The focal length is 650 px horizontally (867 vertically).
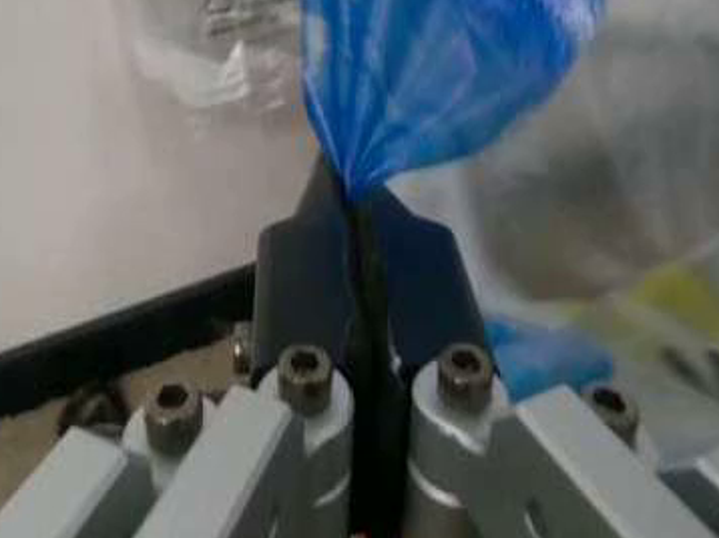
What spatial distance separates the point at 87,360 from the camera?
1.794 feet

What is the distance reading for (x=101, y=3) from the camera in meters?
0.435

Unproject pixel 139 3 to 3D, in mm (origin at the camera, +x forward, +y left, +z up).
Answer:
(384, 136, 124)

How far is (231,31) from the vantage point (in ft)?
1.331

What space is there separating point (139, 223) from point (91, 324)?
82 mm

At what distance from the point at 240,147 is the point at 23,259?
0.186 meters

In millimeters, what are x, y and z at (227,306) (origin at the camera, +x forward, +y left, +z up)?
(582, 119, -24)

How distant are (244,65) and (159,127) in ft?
0.369

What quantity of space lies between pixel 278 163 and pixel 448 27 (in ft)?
1.436

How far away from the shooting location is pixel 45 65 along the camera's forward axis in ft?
1.436

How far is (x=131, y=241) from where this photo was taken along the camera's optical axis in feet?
1.716

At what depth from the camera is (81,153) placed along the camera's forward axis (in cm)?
47.6

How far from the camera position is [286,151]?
54.1 cm

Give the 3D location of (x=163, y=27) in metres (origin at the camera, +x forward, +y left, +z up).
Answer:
(0.391, 0.123, 0.114)

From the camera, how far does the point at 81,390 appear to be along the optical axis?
1.806ft

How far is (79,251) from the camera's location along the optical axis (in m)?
0.509
